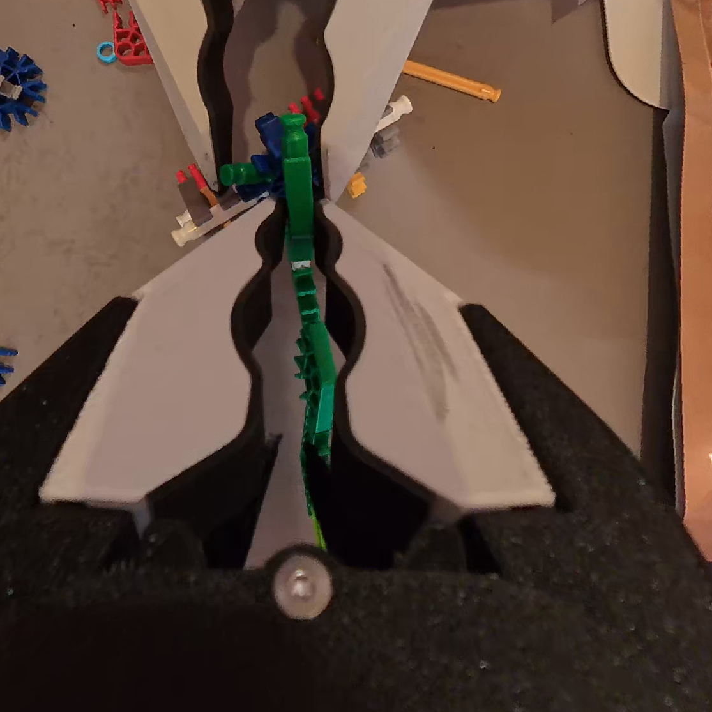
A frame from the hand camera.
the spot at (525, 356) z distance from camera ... 0.09 metres
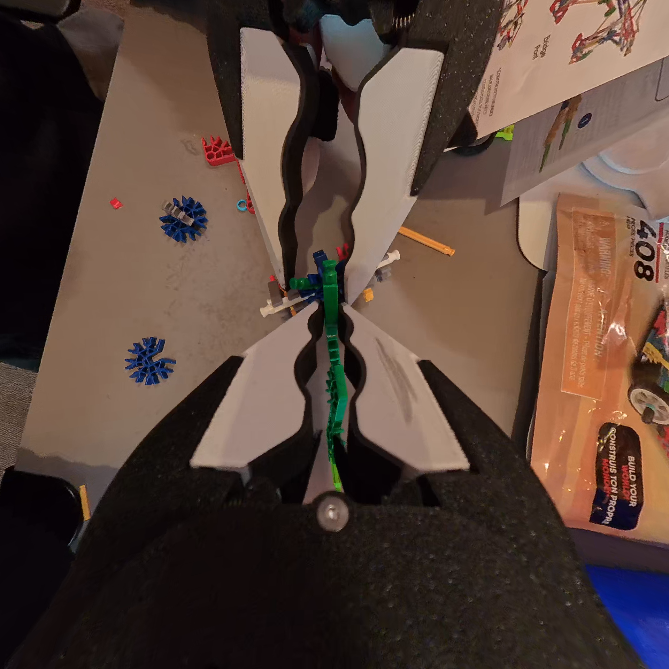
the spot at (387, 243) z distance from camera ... 0.13 metres
